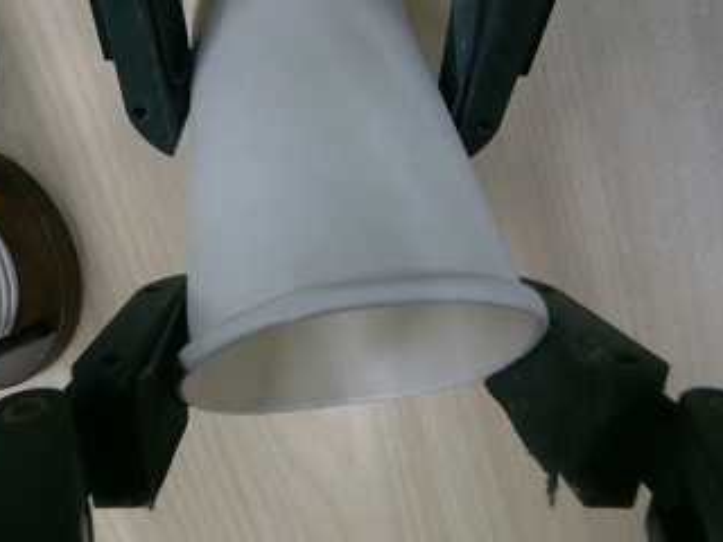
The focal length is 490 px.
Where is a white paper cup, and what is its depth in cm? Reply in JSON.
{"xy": [344, 215], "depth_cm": 6.0}
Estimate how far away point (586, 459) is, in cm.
6.7
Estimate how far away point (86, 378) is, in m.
0.06
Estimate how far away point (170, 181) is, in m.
0.18
